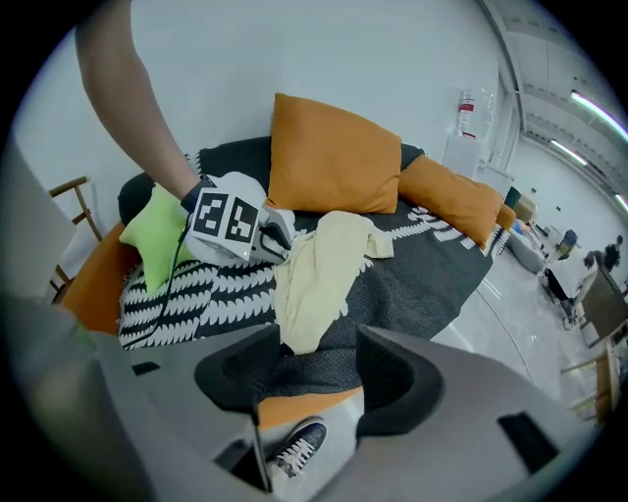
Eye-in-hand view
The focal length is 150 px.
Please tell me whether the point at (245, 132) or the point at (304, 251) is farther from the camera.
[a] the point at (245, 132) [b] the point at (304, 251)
a
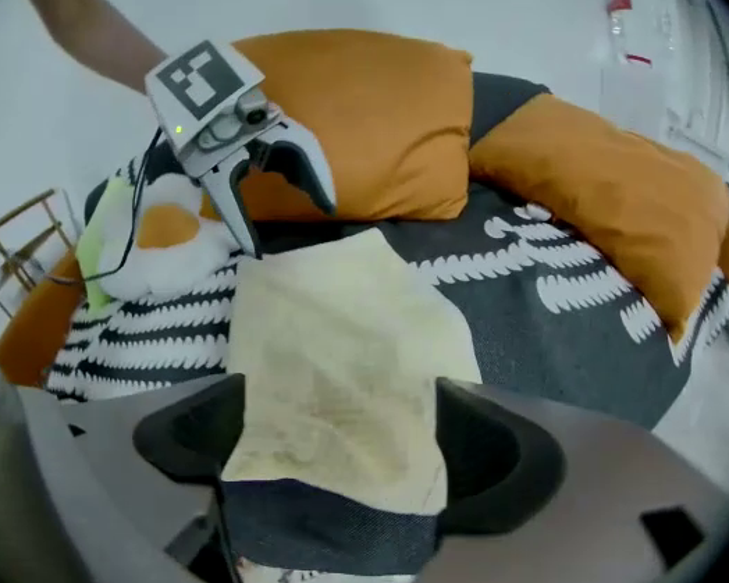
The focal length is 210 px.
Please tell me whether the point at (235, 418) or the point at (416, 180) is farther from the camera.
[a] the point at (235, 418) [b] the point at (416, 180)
b
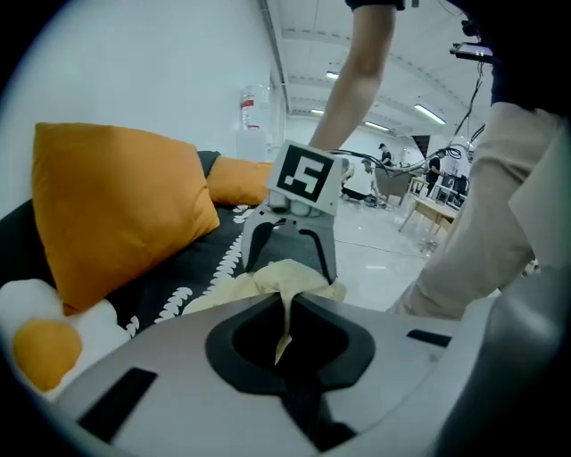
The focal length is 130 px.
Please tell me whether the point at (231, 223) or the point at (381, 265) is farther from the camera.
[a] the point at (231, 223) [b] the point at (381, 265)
b
